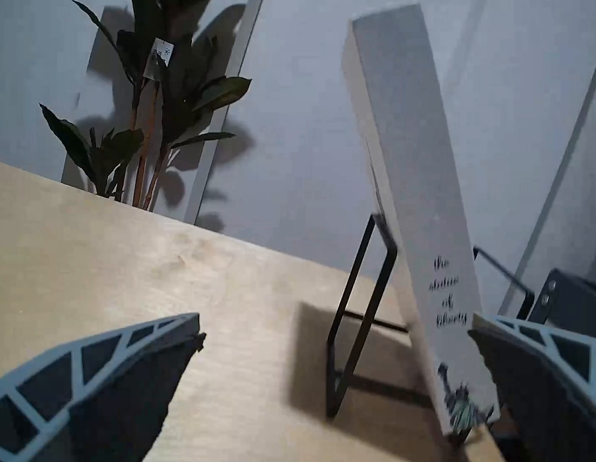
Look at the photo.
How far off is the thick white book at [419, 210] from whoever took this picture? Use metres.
0.228 m
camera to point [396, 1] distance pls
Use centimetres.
148.3 cm
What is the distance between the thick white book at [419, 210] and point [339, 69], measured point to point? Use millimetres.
1478 mm
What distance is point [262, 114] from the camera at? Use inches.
64.2 in
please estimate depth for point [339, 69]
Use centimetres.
156.5 cm
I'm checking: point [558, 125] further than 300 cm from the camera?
nope
